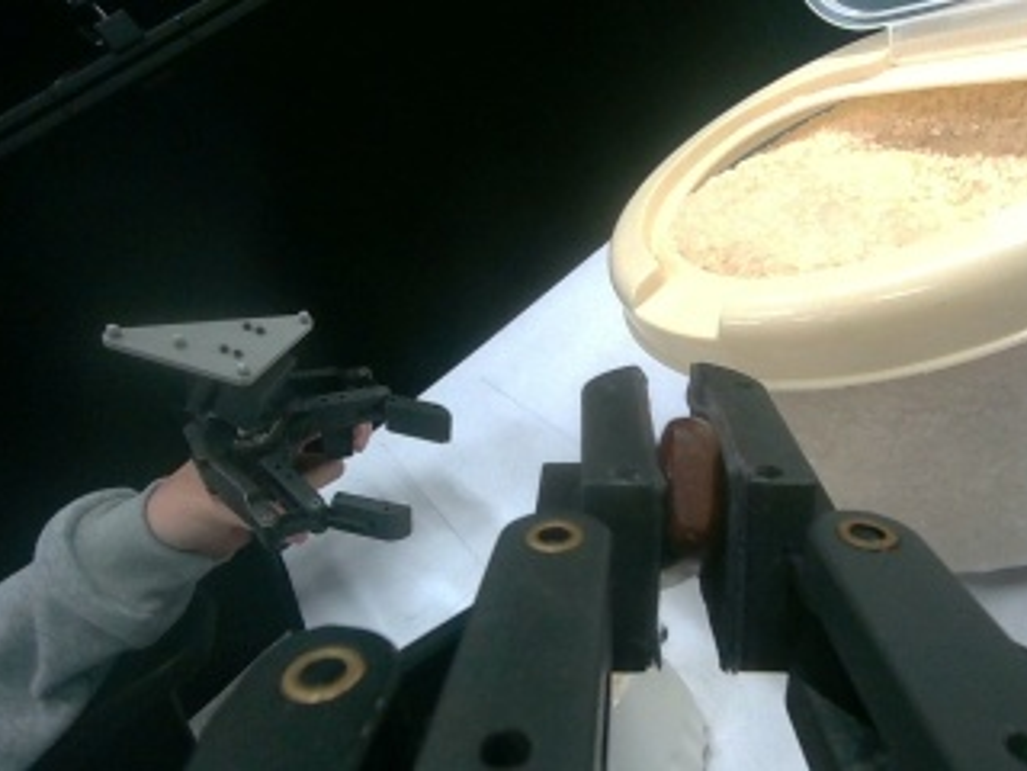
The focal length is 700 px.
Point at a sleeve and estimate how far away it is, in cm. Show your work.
Position in the image: (27, 644)
Endpoints: (0, 584), (91, 688)
Size in the image = √((91 − 0)² + (688 − 584)²) = 138 px
Physical size ≈ 8.0 cm
Depth = focal length × physical size ÷ size in the image = 700 × 8.0 ÷ 138 = 40.6 cm
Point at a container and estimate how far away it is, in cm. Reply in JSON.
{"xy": [977, 338], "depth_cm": 16.5}
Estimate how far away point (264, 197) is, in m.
1.093
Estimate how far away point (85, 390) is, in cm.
102.6
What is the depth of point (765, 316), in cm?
18.4
